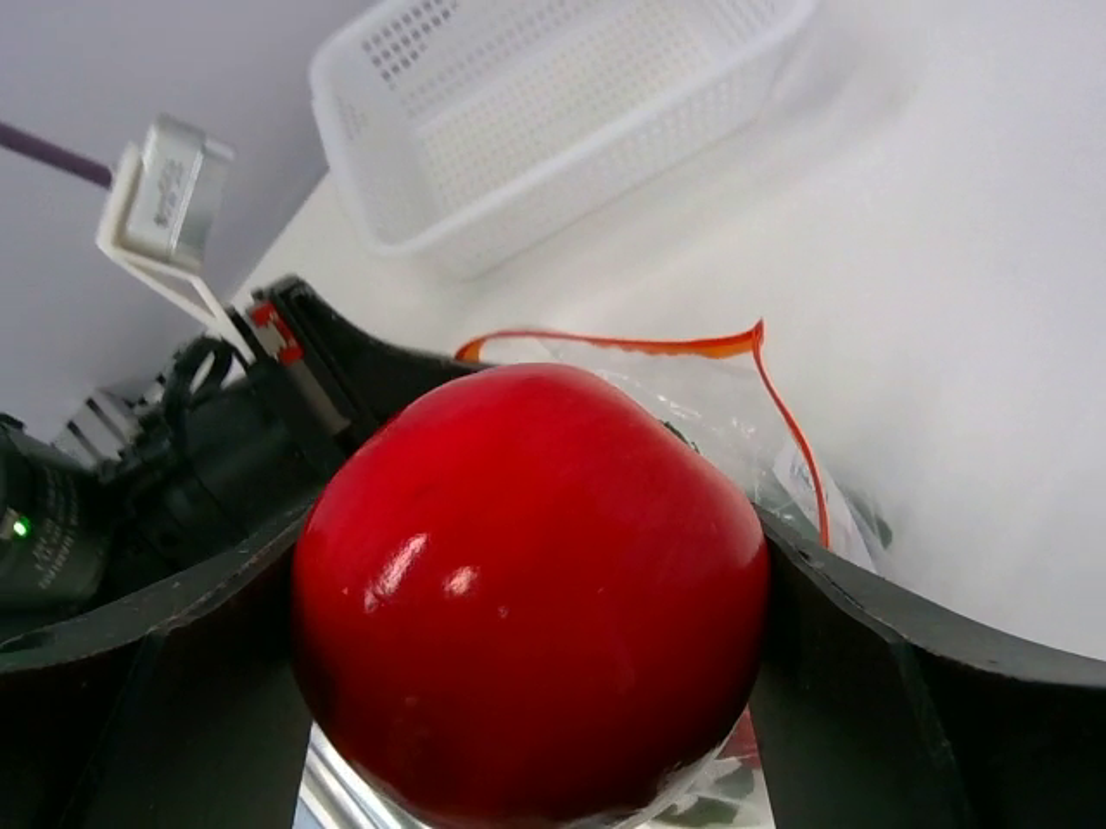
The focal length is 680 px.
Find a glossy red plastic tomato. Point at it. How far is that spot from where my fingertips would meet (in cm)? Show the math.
Where the fingertips would meet: pixel (535, 512), depth ≈ 14.9 cm
Glossy red plastic tomato: pixel (531, 579), depth ≈ 8.7 cm
Forward = object depth - fingertip depth = 8.7 - 14.9 = -6.2 cm
Right of the fingertips ≈ 0.1 cm
Down from the fingertips ≈ 0.0 cm
Straight-line distance = √(forward² + right² + down²) = √((-6.2)² + 0.1² + 0.0²) = 6.2 cm
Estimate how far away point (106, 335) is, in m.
0.67
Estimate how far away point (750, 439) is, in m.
0.44
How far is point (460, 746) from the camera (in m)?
0.09
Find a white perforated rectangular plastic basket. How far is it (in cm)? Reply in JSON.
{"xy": [481, 121], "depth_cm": 61.7}
